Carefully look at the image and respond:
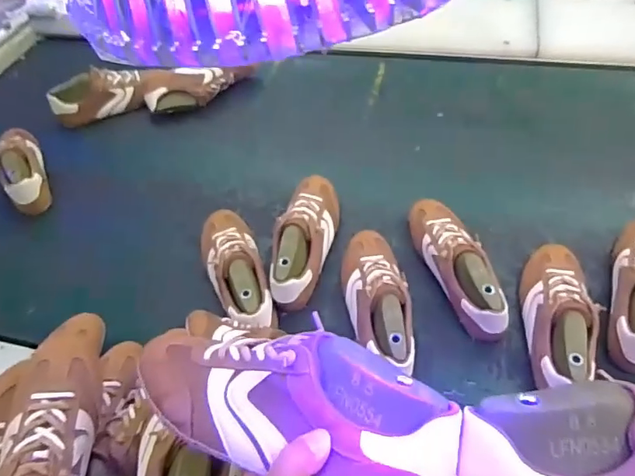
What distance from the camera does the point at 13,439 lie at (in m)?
0.511

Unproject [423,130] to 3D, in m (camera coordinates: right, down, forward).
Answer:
(0.219, -0.223, 1.012)

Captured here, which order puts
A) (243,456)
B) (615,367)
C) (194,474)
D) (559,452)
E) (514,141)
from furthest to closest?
(514,141) → (615,367) → (194,474) → (243,456) → (559,452)

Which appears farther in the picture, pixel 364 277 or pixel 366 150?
pixel 366 150

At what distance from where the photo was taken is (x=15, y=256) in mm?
922

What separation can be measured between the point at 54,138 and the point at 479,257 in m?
0.957

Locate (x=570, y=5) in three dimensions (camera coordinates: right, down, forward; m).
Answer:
(0.614, -0.563, 1.164)

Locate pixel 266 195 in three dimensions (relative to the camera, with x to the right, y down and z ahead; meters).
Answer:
(-0.098, -0.083, 0.963)

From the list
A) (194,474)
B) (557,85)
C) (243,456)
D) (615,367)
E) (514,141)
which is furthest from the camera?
(557,85)

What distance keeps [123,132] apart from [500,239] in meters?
0.864

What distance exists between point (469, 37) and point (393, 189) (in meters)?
0.513

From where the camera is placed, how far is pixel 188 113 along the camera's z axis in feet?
3.835

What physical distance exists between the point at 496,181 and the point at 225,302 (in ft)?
1.732

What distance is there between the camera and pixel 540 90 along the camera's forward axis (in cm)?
107.2

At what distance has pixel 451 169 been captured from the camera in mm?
921

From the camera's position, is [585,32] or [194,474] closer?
[194,474]

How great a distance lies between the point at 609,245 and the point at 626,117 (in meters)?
0.377

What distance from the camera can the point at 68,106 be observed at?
3.728 ft

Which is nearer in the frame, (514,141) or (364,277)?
(364,277)

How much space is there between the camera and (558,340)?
0.652m

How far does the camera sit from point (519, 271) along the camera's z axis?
807 millimetres

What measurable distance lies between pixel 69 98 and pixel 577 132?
3.663 ft

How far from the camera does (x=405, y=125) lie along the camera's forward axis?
3.372 ft
